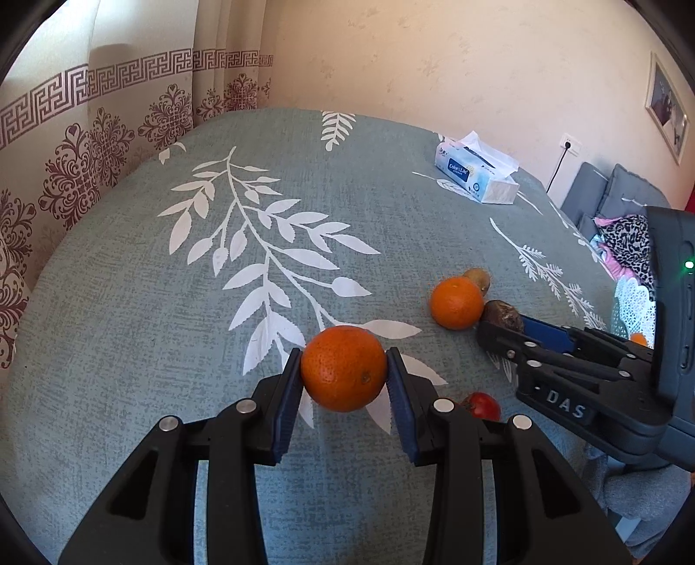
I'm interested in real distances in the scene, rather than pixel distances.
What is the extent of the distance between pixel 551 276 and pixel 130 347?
1.368 ft

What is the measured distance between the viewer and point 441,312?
0.175 metres

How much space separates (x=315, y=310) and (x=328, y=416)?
7.1 cm

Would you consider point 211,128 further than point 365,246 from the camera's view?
Yes

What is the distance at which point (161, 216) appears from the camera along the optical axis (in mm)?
201

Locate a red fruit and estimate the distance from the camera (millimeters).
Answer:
(482, 405), 128 millimeters

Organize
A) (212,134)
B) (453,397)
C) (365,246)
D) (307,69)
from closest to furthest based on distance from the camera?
(453,397), (365,246), (212,134), (307,69)

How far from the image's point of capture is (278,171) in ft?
0.955

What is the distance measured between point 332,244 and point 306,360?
5.44 inches

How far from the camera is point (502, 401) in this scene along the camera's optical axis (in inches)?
5.89

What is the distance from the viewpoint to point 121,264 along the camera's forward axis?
158 millimetres

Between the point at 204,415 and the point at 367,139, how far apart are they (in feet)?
1.453

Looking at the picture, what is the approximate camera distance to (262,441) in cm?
6.3

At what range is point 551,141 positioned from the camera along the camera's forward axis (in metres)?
0.923

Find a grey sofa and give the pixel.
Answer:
(608, 195)

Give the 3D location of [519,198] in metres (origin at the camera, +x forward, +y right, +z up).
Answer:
(0.397, 0.322, 0.163)

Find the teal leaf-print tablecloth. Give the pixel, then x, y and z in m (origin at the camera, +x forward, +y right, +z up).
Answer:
(173,304), at (0.156, -0.116, -0.012)

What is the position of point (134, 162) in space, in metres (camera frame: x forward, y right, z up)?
(0.331, -0.379, 0.224)

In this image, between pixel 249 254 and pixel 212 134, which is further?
pixel 212 134

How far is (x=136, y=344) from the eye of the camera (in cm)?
12.9
